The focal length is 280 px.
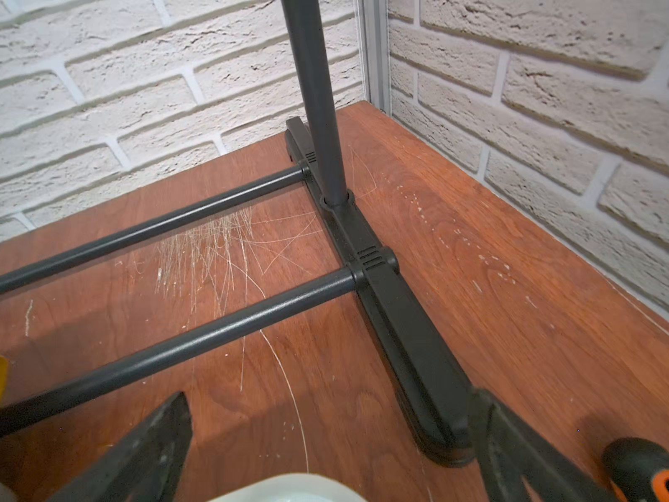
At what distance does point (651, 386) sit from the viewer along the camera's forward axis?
165 mm

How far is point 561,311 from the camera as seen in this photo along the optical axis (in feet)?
0.664

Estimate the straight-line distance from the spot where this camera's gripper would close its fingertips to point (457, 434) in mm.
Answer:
79

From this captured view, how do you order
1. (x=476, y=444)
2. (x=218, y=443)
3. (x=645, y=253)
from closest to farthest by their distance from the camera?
(x=476, y=444), (x=218, y=443), (x=645, y=253)

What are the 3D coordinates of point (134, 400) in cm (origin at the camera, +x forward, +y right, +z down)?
(20.8, -14.8, 10.3)

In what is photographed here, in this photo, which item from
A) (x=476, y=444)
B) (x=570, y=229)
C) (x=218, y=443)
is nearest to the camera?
(x=476, y=444)

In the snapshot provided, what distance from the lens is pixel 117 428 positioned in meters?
0.196

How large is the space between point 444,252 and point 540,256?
2.97 inches

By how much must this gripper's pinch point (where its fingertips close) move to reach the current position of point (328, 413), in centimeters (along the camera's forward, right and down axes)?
(8.3, -0.4, 4.6)

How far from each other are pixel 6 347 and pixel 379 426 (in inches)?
13.65

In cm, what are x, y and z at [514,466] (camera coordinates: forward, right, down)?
(8.4, 5.3, 5.9)

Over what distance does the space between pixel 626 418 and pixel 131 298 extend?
380 millimetres

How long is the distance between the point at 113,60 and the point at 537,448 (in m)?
0.510

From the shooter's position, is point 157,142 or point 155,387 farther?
point 157,142

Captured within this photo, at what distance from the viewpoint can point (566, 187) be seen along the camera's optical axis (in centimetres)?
24.3

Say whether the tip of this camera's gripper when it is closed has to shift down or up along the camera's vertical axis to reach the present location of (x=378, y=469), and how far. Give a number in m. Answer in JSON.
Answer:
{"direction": "down", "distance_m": 0.062}

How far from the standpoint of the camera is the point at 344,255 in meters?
0.235

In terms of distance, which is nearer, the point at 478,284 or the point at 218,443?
the point at 218,443

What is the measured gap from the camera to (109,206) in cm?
39.6

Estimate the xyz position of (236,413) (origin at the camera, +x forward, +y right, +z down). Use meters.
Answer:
(0.188, -0.065, 0.101)

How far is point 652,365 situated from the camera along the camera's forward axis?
0.172 metres

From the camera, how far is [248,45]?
398 mm

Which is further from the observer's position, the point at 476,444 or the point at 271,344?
the point at 271,344

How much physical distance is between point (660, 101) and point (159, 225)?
416 millimetres

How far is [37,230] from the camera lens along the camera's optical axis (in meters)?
0.389

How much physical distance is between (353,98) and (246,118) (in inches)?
7.19

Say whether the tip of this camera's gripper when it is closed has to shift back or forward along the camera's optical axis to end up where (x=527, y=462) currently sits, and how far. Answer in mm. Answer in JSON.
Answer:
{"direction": "back", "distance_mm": 19}
